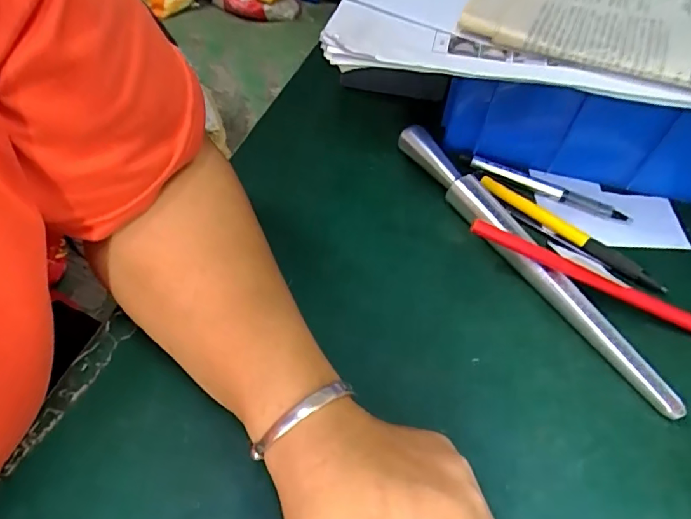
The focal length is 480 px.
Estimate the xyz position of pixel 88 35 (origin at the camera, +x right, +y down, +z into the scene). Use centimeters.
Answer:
(-8.9, -7.7, 16.3)

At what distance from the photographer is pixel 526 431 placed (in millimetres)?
250

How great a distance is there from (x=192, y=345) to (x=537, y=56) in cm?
24.8

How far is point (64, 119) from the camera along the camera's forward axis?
168 mm

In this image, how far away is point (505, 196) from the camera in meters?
0.35

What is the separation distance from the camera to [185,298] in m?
0.22

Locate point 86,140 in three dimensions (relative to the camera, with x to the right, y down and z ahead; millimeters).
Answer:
(-98, -45, 177)

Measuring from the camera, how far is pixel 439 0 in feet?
0.96

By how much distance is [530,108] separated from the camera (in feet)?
1.04

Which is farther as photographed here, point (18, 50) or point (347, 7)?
point (347, 7)

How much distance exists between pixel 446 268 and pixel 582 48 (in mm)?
144

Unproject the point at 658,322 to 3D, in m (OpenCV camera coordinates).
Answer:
(0.186, 0.038, 0.295)

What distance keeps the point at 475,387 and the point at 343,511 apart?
0.385 feet

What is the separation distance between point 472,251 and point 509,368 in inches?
3.27

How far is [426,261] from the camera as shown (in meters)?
0.31

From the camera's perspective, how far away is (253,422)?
0.20m

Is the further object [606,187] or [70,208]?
[606,187]

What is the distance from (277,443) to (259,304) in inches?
2.54

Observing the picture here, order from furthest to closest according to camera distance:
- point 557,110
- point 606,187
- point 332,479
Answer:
1. point 606,187
2. point 557,110
3. point 332,479

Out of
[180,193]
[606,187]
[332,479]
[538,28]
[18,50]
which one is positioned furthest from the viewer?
[606,187]

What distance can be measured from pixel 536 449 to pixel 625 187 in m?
0.21

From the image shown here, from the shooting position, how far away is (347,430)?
195 millimetres
